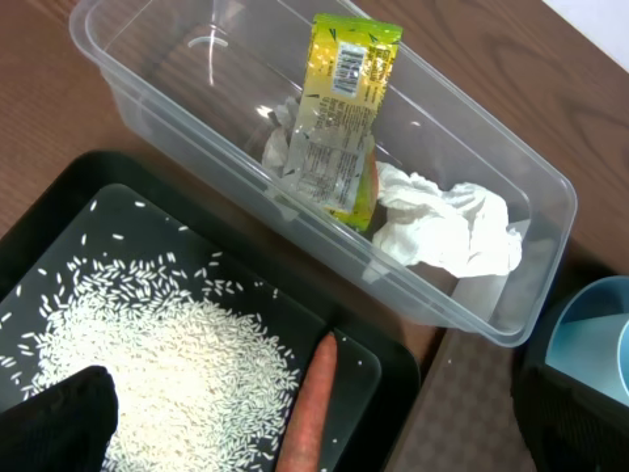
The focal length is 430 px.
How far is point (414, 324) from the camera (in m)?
0.345
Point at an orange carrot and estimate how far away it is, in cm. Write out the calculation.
Location: (311, 430)
Endpoints: (296, 401), (327, 406)
Span in the image = √((327 − 296)² + (406 − 401)²) = 31 px
True span ≈ 2.2 cm
Distance from the camera = focal length × true span / span in the image = 430 × 2.2 / 31 = 30.5 cm
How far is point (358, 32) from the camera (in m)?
0.266
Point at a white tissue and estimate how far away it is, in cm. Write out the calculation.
Location: (444, 230)
Endpoints: (387, 212), (520, 243)
Span in the image = √((520 − 387)² + (243 − 212)²) = 137 px
True span ≈ 9.8 cm
Distance from the camera = focal length × true span / span in the image = 430 × 9.8 / 137 = 30.8 cm
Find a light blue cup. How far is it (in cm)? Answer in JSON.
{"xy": [619, 341], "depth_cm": 29.5}
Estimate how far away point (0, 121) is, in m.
0.283
